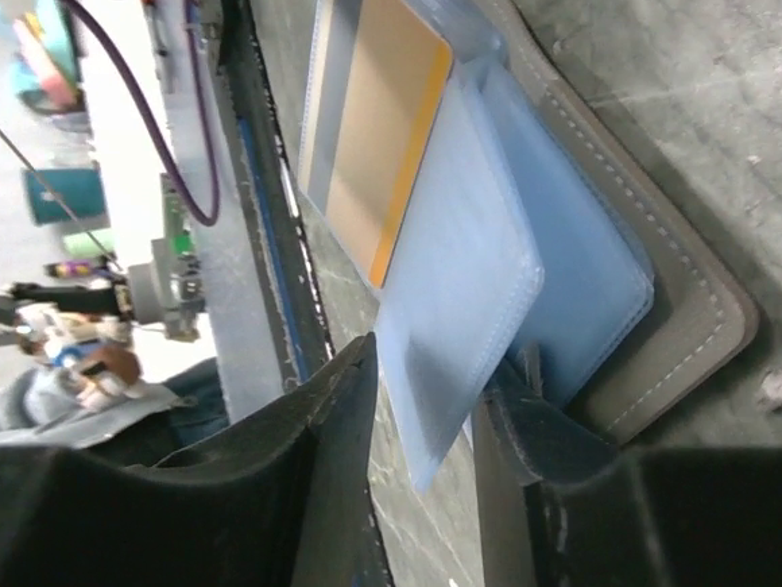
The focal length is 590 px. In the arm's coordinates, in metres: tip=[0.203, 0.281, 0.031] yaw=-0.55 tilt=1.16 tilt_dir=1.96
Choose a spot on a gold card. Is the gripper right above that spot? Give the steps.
Gold card: pixel (383, 57)
Where the gripper would land: (420, 351)
Error right in the image: about -0.021 m
Error up in the image: about 0.072 m
Image right, in the arm's axes = (cos(yaw), sin(yaw)) = (cos(-0.55), sin(-0.55)) = (0.853, -0.523)
Image up, in the arm's axes = (-sin(yaw), cos(yaw)) = (0.523, 0.853)
Move = error right * image right + error up * image up = -0.021 * (0.853, -0.523) + 0.072 * (0.523, 0.853) = (0.020, 0.072) m
New position = tip + move = (0.203, 0.281) + (0.020, 0.072) = (0.223, 0.353) m
Length of the move = sqrt(0.020^2 + 0.072^2) = 0.075 m
Lined up (within 0.02 m)? 0.075 >= 0.02, so no
